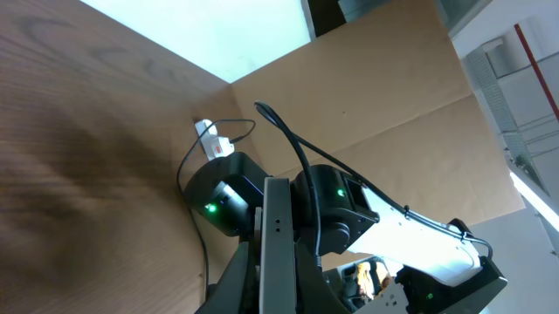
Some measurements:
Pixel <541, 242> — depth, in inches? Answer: 101.2
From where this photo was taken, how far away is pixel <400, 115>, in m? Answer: 0.942
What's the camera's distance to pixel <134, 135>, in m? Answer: 0.477
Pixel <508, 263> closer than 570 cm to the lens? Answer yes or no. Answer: Yes.
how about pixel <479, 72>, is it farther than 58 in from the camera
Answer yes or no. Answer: Yes.
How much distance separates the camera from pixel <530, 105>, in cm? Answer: 245.6
